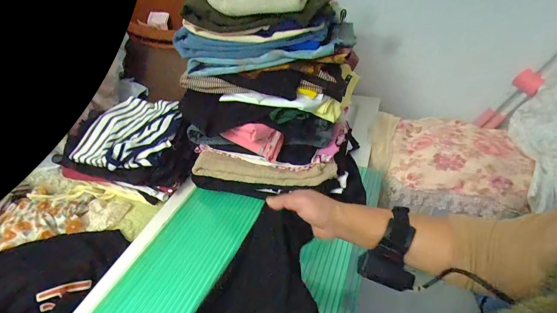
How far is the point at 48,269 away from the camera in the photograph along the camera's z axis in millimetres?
523

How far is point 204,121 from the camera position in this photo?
1.923 ft

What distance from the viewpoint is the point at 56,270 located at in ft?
1.738

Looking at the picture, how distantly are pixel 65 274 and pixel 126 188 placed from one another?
22.4 cm

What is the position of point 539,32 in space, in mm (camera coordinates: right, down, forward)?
(692, -327, 764)

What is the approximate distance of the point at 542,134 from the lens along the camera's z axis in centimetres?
74.8

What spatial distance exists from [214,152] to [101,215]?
0.296 meters

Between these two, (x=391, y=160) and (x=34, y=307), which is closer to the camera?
(x=34, y=307)

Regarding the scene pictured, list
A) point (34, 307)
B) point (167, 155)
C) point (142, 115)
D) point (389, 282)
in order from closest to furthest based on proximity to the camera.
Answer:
1. point (389, 282)
2. point (34, 307)
3. point (167, 155)
4. point (142, 115)

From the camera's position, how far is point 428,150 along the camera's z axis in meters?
0.753

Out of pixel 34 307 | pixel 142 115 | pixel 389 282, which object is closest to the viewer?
pixel 389 282

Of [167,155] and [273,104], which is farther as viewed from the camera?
[167,155]

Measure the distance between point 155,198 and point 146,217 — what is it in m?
0.048

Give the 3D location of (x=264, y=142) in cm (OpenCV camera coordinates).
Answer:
(-2.7, -2.7, 57.3)

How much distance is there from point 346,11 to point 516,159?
0.551m

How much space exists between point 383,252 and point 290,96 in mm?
291

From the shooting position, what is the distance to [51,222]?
612 mm

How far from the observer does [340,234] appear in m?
0.418

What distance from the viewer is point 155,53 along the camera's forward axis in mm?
857

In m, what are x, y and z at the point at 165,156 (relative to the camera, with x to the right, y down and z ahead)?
(-0.252, 0.000, 0.645)

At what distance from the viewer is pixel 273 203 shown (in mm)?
421

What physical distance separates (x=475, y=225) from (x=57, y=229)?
76.0cm
